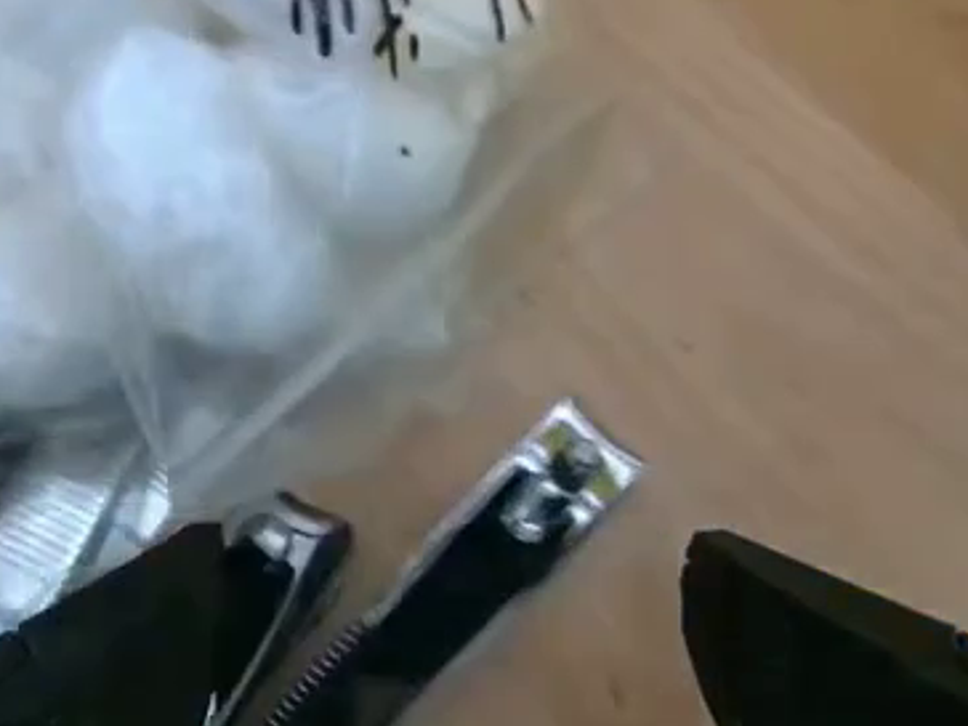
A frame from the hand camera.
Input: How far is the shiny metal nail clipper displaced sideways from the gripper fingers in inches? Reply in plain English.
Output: It comes to 0.1 inches to the left.
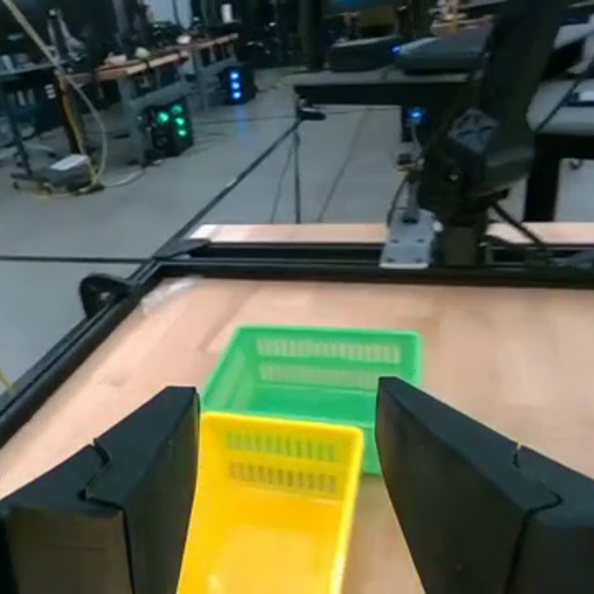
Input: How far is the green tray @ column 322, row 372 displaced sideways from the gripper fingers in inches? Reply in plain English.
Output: It comes to 2.4 inches to the right.
